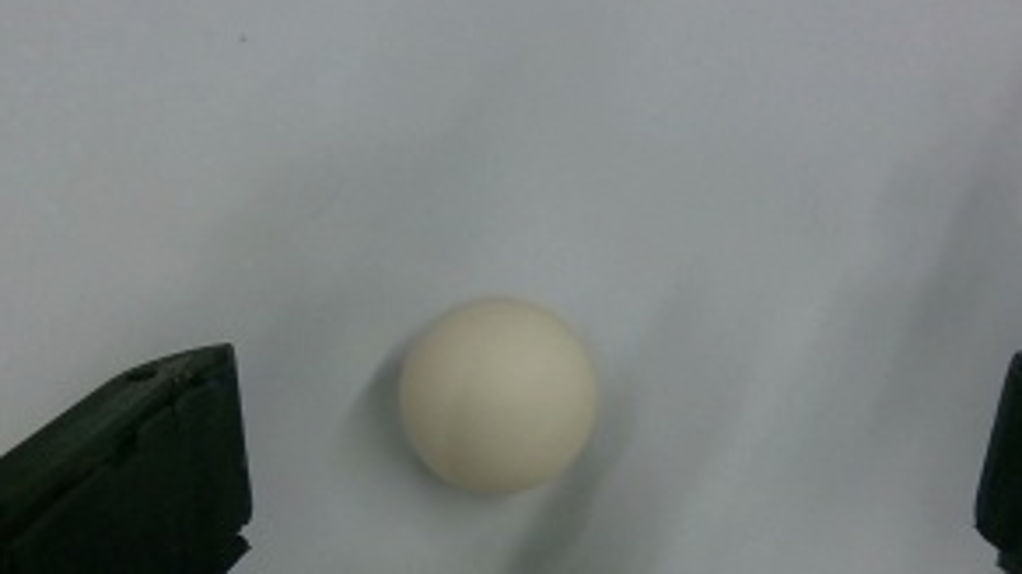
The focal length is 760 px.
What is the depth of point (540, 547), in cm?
16.7
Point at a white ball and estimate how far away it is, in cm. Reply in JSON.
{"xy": [495, 397], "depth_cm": 13.8}
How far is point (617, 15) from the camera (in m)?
0.219
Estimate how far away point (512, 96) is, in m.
0.205
